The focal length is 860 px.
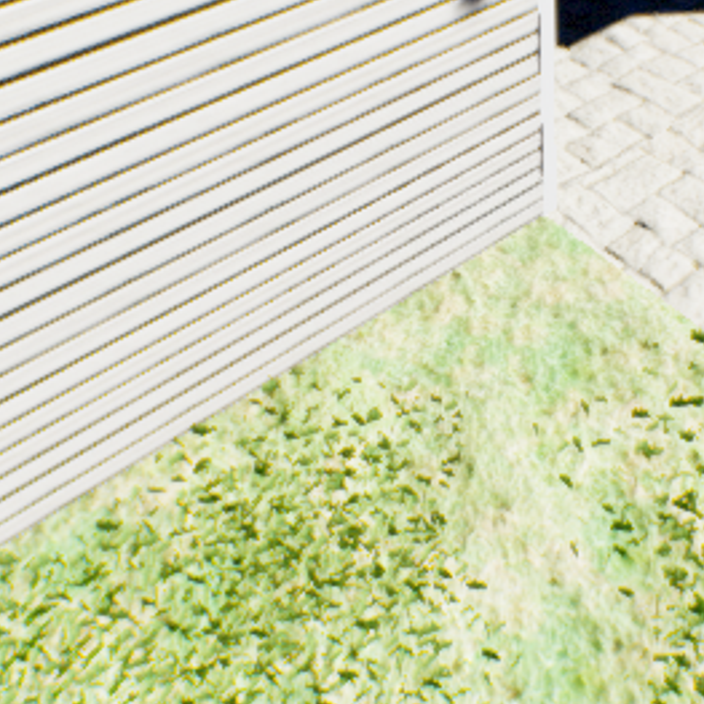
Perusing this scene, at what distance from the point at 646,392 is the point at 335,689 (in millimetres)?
2518

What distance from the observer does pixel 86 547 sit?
550 centimetres

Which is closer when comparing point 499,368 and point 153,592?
point 153,592

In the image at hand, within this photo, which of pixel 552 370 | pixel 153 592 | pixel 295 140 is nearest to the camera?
pixel 295 140

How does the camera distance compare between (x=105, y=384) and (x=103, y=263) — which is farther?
(x=105, y=384)

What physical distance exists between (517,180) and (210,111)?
103 inches

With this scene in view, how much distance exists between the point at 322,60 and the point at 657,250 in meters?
3.05

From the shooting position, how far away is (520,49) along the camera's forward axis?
214 inches

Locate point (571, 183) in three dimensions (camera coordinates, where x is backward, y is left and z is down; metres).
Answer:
(-6.87, -1.85, -1.43)

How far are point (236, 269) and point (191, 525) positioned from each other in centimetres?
151

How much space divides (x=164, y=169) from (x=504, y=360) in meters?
2.57

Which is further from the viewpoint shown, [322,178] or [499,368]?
[499,368]

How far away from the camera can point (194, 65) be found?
171 inches

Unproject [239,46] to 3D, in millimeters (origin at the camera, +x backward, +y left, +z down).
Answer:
(-4393, 568, -1595)

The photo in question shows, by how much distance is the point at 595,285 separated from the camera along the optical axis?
20.1 feet

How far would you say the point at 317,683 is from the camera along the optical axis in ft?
15.7

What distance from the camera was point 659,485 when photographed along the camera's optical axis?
5057 millimetres

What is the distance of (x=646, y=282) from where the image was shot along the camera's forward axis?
19.8 feet

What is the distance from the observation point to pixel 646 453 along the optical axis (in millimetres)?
5170

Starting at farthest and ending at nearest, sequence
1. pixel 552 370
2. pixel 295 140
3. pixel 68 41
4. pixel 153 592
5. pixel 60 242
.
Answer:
pixel 552 370 > pixel 153 592 > pixel 295 140 > pixel 60 242 > pixel 68 41

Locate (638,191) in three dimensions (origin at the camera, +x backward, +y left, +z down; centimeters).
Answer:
(-667, -236, -133)

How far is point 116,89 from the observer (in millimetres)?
4217

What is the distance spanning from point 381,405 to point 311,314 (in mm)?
770
